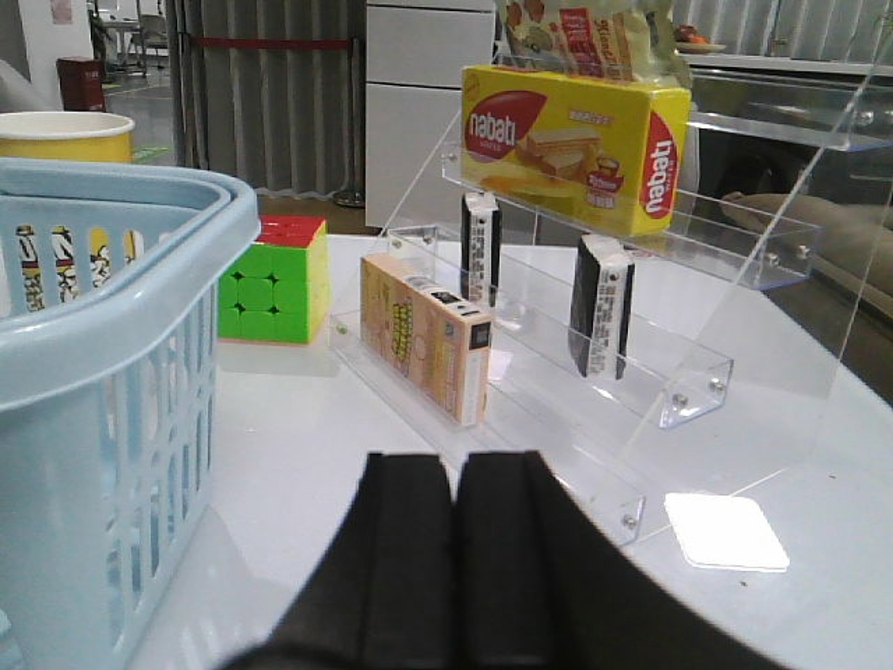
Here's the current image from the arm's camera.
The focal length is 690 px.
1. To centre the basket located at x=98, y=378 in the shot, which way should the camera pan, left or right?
left
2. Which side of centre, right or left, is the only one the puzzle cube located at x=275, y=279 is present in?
left
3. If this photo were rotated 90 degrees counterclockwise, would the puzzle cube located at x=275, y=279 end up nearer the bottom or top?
bottom
